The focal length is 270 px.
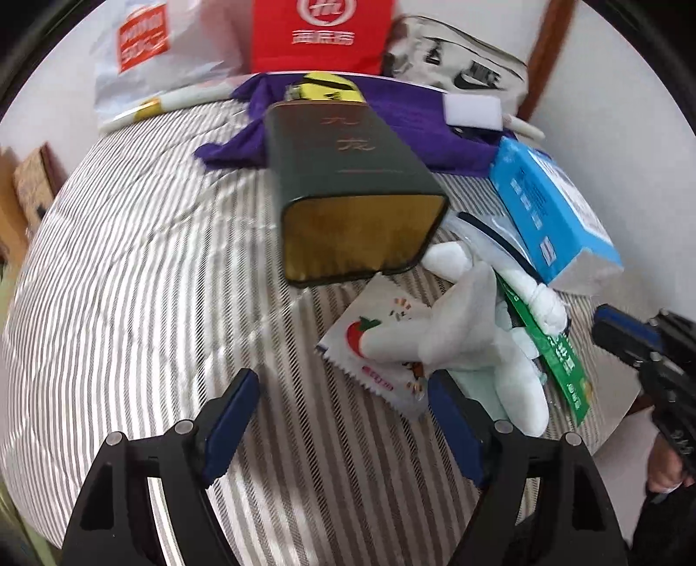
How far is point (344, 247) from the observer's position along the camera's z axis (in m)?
0.13

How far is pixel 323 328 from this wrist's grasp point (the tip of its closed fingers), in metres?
0.03

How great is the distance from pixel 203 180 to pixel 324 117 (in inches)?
4.63

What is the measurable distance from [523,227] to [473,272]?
0.13 m

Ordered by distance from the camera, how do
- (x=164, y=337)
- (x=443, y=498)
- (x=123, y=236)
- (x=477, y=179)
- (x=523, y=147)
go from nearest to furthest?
(x=443, y=498)
(x=164, y=337)
(x=123, y=236)
(x=523, y=147)
(x=477, y=179)

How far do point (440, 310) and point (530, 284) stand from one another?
3.15 inches

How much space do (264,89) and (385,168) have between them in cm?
24.8

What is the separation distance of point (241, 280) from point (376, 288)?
0.254 feet

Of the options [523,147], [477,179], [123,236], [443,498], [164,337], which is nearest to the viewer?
[443,498]

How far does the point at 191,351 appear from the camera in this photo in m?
0.12

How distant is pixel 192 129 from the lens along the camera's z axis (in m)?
0.23

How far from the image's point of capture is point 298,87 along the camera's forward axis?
203 millimetres

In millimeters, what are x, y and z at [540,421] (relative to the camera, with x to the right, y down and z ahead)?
(106, 64, 104)

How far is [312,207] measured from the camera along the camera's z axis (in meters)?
0.10

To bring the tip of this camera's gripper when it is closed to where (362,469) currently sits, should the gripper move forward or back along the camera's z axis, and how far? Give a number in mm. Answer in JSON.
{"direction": "back", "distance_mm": 25}

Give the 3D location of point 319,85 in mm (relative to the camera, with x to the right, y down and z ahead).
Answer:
(-25, -222, 206)

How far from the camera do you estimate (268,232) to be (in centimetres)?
16.3

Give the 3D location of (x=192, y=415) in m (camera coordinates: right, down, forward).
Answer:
(-0.073, 0.054, 0.105)

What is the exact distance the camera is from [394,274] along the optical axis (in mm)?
160

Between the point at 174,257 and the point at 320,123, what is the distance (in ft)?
0.40

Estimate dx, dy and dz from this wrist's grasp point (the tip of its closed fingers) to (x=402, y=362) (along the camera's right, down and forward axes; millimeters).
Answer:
(30, -4, 0)

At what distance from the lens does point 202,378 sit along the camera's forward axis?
0.11m

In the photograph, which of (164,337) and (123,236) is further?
(123,236)

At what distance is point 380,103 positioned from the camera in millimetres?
303

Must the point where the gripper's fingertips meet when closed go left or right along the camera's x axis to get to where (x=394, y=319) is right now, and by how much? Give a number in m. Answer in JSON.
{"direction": "right", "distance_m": 0.028}

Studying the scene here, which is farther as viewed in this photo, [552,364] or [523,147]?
[523,147]
